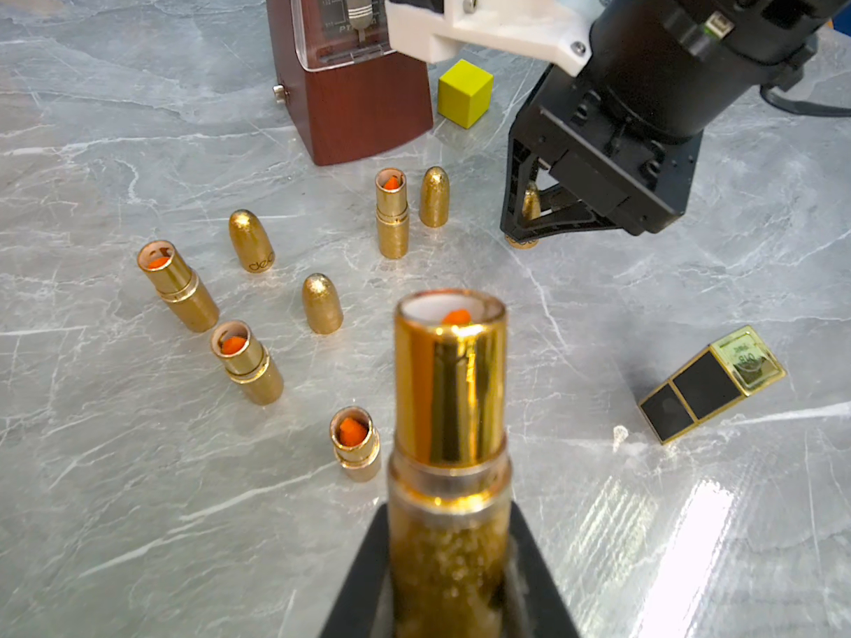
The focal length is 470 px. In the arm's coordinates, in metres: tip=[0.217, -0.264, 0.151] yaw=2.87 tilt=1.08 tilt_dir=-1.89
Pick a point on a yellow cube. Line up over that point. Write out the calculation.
Yellow cube: pixel (466, 82)
Going straight down, the gripper lands at: (450, 524)
Error right in the picture ≈ 0.022 m
Error up in the picture ≈ 0.278 m
Picture right, in the arm's axes = (cos(yaw), sin(yaw)) = (cos(2.87), sin(2.87)) = (-0.963, 0.268)
Picture up, in the arm's axes = (-sin(yaw), cos(yaw)) = (-0.268, -0.963)
Move = error right · picture right + error up · picture up = 0.022 · (-0.963, 0.268) + 0.278 · (-0.268, -0.963) = (-0.096, -0.262) m
Target = tip + move = (0.217, -0.264) + (-0.096, -0.262) = (0.121, -0.526) m
Distance to move = √((-0.096)² + (-0.262)²) = 0.279 m
Lined up before the move (within 0.02 m)? 0.279 ≥ 0.02, so no
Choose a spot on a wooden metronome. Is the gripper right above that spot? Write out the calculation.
Wooden metronome: pixel (354, 91)
Going straight down, the gripper lands at: (450, 524)
Error right in the picture ≈ -0.051 m
Error up in the picture ≈ 0.237 m
Picture right, in the arm's axes = (cos(yaw), sin(yaw)) = (cos(2.87), sin(2.87)) = (-0.963, 0.268)
Picture up, in the arm's axes = (-sin(yaw), cos(yaw)) = (-0.268, -0.963)
Move = error right · picture right + error up · picture up = -0.051 · (-0.963, 0.268) + 0.237 · (-0.268, -0.963) = (-0.014, -0.242) m
Target = tip + move = (0.217, -0.264) + (-0.014, -0.242) = (0.203, -0.506) m
Distance to move = √((-0.014)² + (-0.242)²) = 0.242 m
Lined up (within 0.02 m)? 0.242 ≥ 0.02, so no
